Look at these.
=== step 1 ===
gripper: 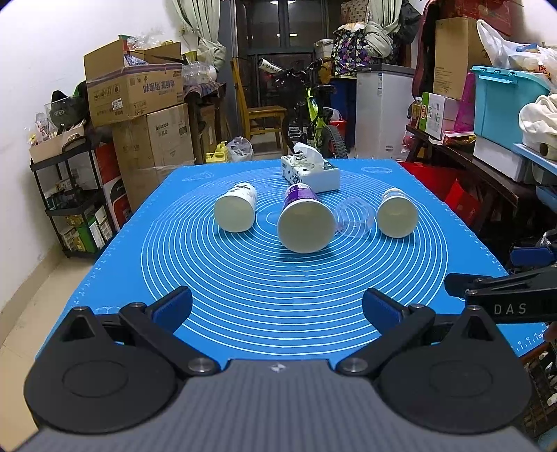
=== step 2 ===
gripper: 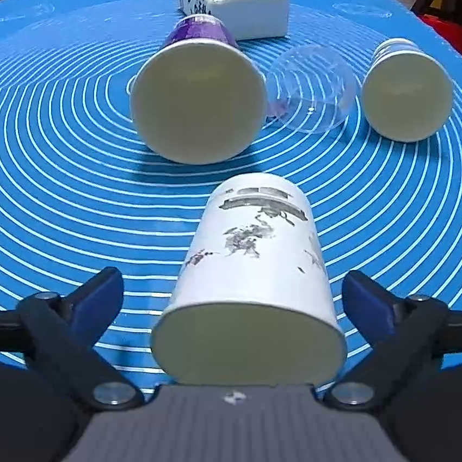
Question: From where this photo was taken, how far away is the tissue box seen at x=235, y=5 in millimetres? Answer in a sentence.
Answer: Its depth is about 376 mm.

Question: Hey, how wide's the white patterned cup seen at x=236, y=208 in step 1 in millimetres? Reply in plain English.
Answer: The white patterned cup seen at x=236, y=208 in step 1: about 68 mm.

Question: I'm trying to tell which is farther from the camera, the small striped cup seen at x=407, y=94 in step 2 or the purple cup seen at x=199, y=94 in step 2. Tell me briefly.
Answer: Looks like the small striped cup.

